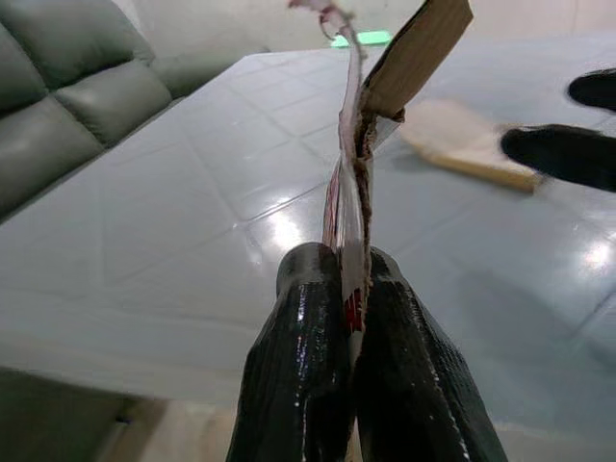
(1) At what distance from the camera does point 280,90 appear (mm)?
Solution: 641 mm
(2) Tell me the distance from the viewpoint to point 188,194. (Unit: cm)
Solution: 36.0 cm
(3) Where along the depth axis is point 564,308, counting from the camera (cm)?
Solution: 20.9 cm
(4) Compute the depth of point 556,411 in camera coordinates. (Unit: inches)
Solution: 6.5 in
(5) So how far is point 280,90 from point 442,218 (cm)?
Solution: 44.2 cm
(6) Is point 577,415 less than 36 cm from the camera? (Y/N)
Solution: Y
